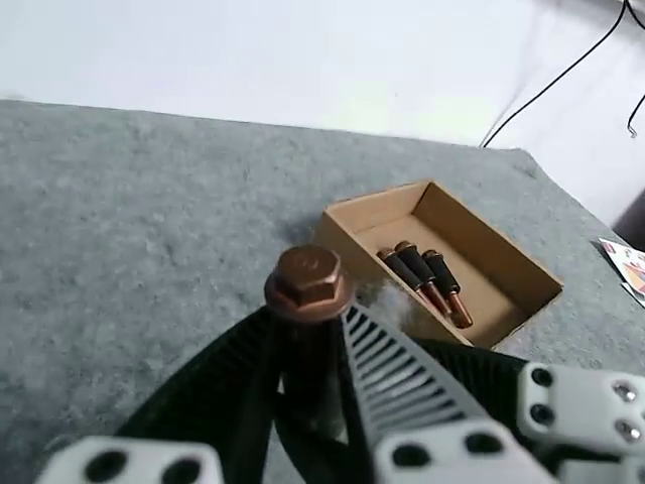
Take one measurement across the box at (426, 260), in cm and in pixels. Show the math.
Physical size ≈ 18.3 cm
Opposite edges: (348, 199), (515, 329)
Apparent size = √((515 − 348)² + (329 − 199)²) = 212 px
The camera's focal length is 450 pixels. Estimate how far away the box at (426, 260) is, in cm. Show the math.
Distance = focal length × physical size / apparent size = 450 × 18.3 / 212 = 38.8 cm
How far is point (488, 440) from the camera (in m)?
0.076
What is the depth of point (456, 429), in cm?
7.8
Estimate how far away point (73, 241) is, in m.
0.283
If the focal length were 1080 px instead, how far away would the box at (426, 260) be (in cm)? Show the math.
Distance = focal length × physical size / apparent size = 1080 × 18.3 / 212 = 93.2 cm
